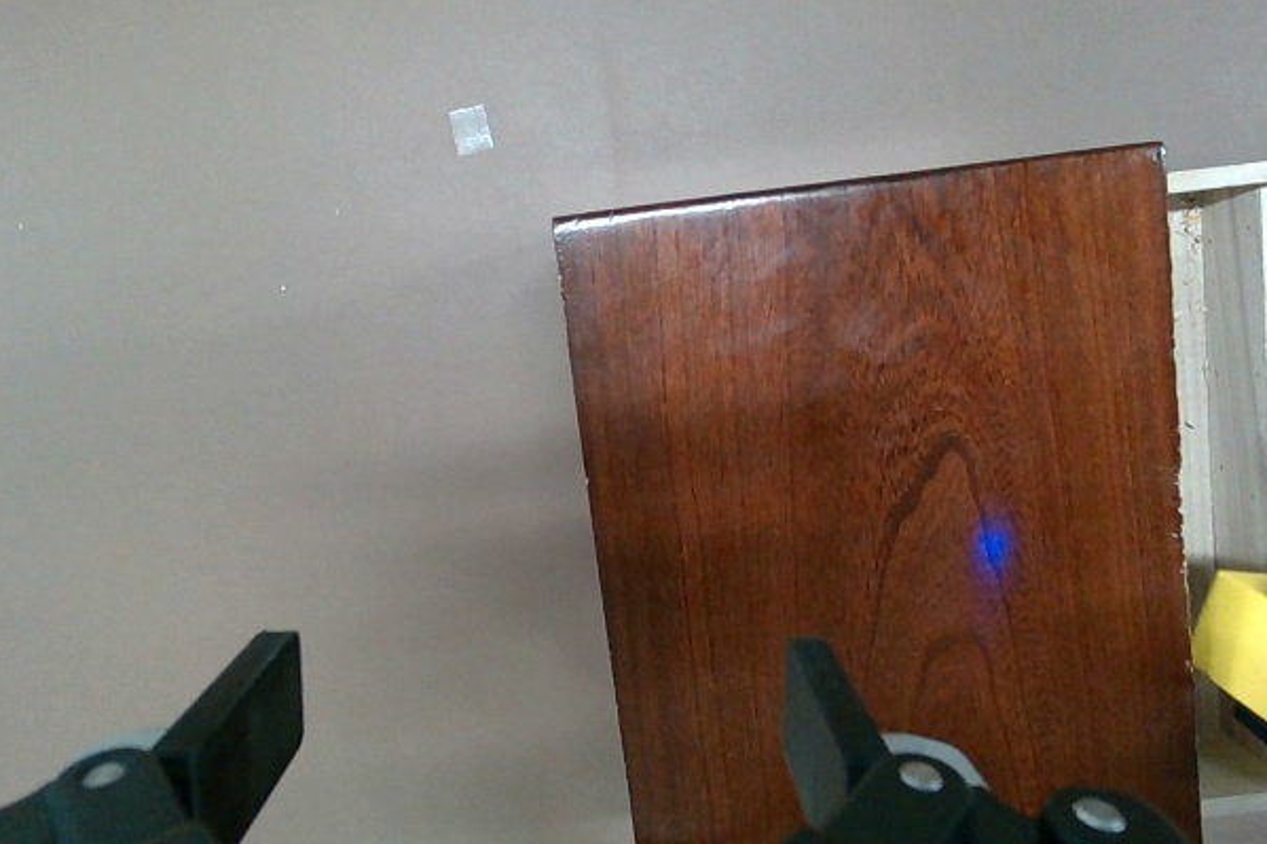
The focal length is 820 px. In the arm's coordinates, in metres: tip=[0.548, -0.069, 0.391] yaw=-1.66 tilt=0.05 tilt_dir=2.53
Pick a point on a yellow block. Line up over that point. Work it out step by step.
Yellow block: at (1232, 627)
Where the gripper would land: (583, 435)
Offset right in the picture ≈ 0.309 m
Offset up in the picture ≈ -0.111 m
Picture right, in the arm's axes = (cos(yaw), sin(yaw)) = (cos(-1.66), sin(-1.66)) = (-0.089, -0.996)
Picture up, in the arm's axes = (-sin(yaw), cos(yaw)) = (0.996, -0.089)
Move = offset right × picture right + offset up × picture up = 0.309 × (-0.089, -0.996) + (-0.111) × (0.996, -0.089) = (-0.138, -0.298) m
Target = tip + move = (0.548, -0.069) + (-0.138, -0.298) = (0.410, -0.367) m
Length of the move = √((-0.138)² + (-0.298)²) = 0.328 m
Lined up already (within 0.02 m)? 0.328 ≥ 0.02, so no
